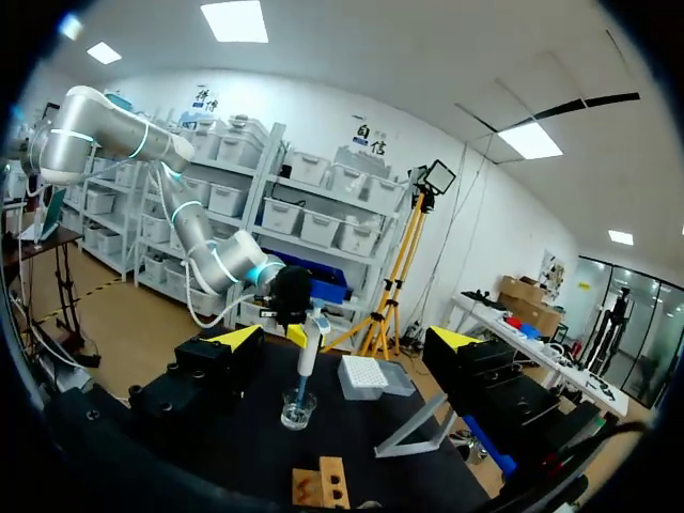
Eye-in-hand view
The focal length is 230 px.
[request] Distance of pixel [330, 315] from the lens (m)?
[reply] It's about 2.080 metres away.
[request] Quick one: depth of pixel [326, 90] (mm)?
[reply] Close to 2024 millimetres.
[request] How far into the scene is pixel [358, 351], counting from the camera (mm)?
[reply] Around 2017 millimetres.
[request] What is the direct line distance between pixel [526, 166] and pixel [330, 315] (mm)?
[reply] I'd say 3028 millimetres.
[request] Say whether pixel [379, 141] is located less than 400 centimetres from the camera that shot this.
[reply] Yes.
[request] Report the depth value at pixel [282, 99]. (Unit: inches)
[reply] Approximately 77.8 inches.
